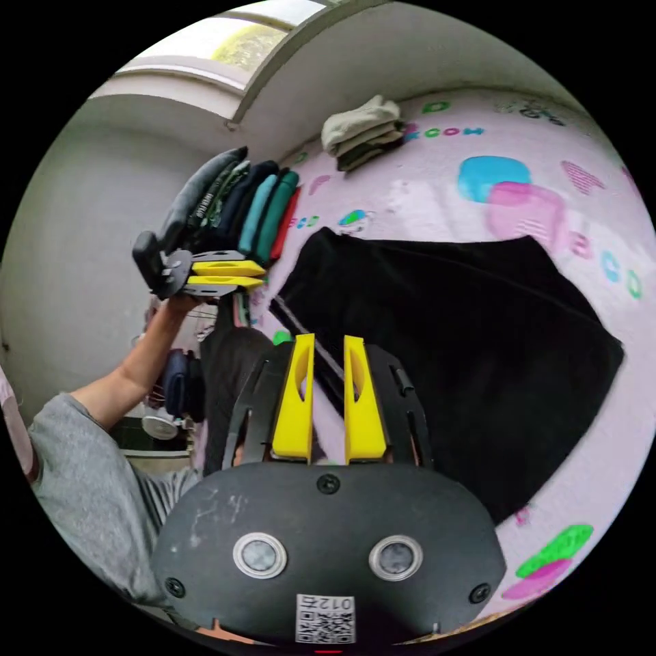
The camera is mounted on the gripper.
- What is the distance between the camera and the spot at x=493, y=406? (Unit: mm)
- About 143 mm.
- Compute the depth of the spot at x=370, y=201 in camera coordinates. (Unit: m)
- About 0.349 m.
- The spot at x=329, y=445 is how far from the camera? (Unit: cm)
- About 29.6 cm.
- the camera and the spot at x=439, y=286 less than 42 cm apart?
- Yes.
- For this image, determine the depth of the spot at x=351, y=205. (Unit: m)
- About 0.391 m.
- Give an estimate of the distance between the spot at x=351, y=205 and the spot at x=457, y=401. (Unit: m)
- About 0.442 m.
